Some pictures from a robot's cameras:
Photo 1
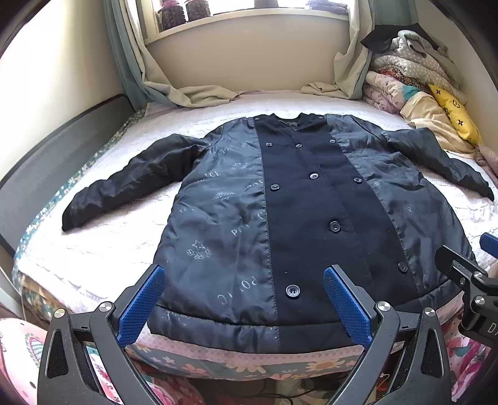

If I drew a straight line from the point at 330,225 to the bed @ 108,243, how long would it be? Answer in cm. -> 35.9 cm
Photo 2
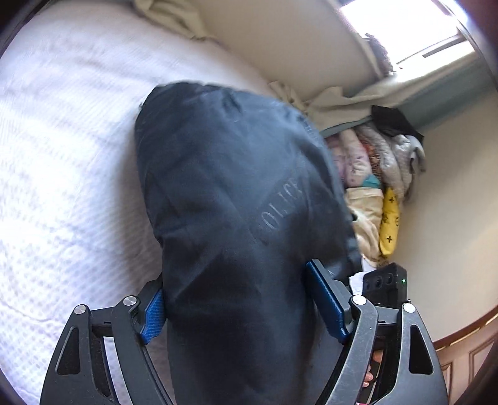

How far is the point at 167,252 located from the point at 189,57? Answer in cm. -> 47.5 cm
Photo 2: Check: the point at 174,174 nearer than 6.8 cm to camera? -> No
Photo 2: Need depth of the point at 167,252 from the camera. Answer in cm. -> 9.8 cm
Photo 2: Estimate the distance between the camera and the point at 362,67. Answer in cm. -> 60.9 cm
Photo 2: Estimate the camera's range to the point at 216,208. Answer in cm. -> 10.0 cm
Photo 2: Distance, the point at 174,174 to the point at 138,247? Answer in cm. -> 8.0 cm
